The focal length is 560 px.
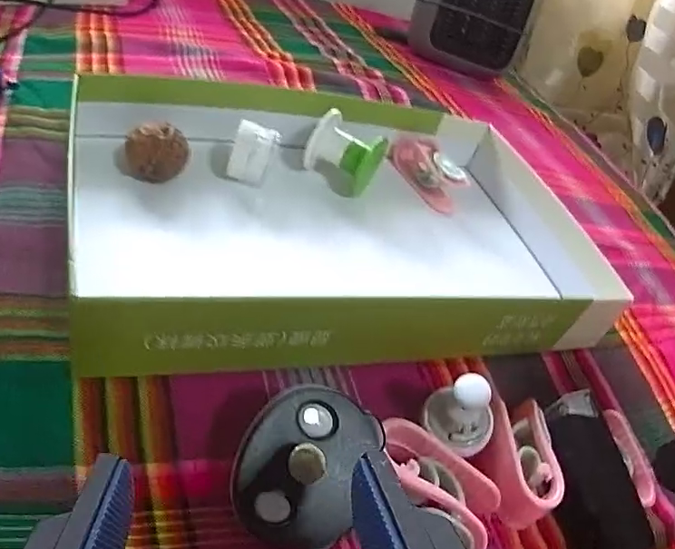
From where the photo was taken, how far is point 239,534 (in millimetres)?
141

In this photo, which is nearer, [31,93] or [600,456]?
[600,456]

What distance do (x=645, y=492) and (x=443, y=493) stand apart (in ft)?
0.332

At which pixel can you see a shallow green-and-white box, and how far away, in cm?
[332, 334], 17.9 cm

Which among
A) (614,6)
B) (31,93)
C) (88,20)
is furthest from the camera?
(614,6)

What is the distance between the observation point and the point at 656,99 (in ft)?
2.029

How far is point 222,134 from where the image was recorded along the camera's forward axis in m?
0.274

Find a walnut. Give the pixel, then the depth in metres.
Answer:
(157, 149), 0.224 metres

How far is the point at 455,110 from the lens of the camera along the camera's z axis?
17.41 inches

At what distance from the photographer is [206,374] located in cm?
17.6

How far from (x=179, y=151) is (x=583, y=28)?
0.730 meters

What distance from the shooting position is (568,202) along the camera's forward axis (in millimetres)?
387

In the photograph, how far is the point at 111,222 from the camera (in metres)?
0.210

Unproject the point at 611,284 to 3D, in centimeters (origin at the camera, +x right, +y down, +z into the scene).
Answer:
(13.6, 0.2, 25.4)

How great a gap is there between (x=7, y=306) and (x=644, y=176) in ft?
2.426

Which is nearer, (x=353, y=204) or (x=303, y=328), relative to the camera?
(x=303, y=328)

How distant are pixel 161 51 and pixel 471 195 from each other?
22.2 centimetres

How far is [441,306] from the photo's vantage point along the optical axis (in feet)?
0.614

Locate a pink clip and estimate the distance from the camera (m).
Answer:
(427, 173), 0.302 m

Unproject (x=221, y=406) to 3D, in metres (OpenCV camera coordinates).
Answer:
(-0.036, 0.042, 0.170)

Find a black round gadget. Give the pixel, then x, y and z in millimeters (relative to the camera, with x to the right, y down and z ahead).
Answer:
(299, 479), at (-9, 52, 136)

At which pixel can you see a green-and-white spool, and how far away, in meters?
(349, 152), 0.267 meters
